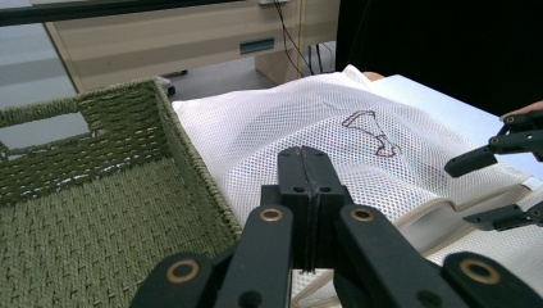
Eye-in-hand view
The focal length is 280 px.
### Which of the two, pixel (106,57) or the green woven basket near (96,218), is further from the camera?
pixel (106,57)

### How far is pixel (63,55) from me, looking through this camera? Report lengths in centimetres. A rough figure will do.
113

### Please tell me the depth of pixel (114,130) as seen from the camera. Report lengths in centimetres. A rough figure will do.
35

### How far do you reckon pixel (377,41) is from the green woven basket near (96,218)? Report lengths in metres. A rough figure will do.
1.55

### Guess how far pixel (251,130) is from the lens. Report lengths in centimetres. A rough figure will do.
38

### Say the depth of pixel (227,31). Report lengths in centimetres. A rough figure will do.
142

